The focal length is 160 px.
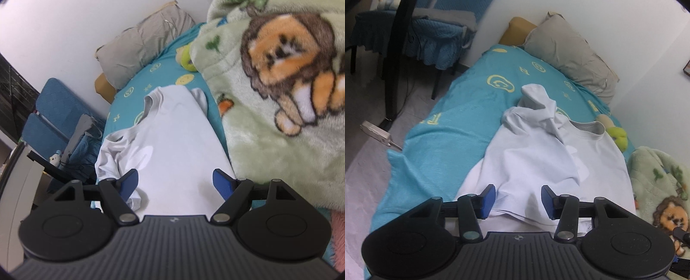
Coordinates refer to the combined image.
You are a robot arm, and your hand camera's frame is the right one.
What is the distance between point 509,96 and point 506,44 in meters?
0.65

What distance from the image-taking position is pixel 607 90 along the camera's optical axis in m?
0.86

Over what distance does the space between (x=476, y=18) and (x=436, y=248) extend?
1.08 metres

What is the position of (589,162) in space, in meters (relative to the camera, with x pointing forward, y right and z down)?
(0.324, 0.152, 0.025)

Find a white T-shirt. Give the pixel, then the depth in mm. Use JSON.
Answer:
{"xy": [539, 159], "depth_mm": 217}

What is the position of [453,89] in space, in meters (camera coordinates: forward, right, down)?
(0.301, -0.137, -0.128)

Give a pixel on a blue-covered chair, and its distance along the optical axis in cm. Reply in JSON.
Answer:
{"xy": [416, 36], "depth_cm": 47.3}

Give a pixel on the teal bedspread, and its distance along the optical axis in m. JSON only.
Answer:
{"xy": [457, 120], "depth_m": 0.231}

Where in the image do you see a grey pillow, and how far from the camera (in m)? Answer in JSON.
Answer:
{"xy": [571, 55], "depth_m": 0.754}

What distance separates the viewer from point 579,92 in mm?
787

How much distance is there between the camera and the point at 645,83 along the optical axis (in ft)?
3.11

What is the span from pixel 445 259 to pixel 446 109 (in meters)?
0.25

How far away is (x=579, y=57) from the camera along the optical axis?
0.76 meters

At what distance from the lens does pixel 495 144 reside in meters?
0.22

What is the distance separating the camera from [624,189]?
315 mm

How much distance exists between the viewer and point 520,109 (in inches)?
10.35

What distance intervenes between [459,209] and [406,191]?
0.330ft

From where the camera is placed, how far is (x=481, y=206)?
0.344ft

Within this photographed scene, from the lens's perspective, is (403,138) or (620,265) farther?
(403,138)

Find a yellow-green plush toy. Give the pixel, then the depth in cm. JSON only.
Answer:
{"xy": [617, 133], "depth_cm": 52.8}

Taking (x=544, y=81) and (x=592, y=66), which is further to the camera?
(x=592, y=66)

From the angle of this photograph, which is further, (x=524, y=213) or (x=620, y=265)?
(x=524, y=213)
